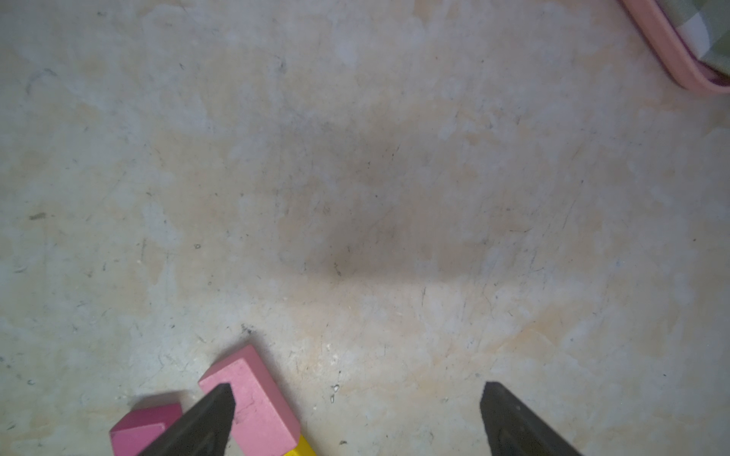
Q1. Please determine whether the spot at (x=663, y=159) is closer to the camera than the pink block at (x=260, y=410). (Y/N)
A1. N

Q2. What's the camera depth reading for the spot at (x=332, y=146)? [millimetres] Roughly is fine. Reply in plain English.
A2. Looking through the camera, the spot at (x=332, y=146) is about 143 millimeters away.

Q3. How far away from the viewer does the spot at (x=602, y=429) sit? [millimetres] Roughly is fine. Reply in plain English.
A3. Looking through the camera, the spot at (x=602, y=429) is about 189 millimeters away.

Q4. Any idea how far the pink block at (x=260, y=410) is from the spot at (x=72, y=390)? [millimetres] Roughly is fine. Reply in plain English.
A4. From the pink block at (x=260, y=410) to the spot at (x=72, y=390) it is 105 millimeters.

